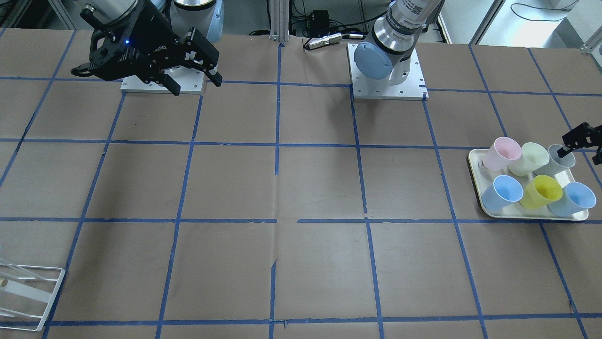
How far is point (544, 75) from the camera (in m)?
1.166
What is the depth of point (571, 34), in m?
2.432
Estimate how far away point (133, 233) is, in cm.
81.8
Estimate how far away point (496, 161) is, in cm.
91.2
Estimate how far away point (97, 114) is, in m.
0.990
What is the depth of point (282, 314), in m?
0.739
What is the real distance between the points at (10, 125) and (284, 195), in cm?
82.6
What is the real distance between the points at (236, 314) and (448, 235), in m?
0.566
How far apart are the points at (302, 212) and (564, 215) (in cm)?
70.5
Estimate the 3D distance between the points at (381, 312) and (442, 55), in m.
0.936
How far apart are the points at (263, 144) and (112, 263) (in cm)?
48.9
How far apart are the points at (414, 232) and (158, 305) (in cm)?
64.5
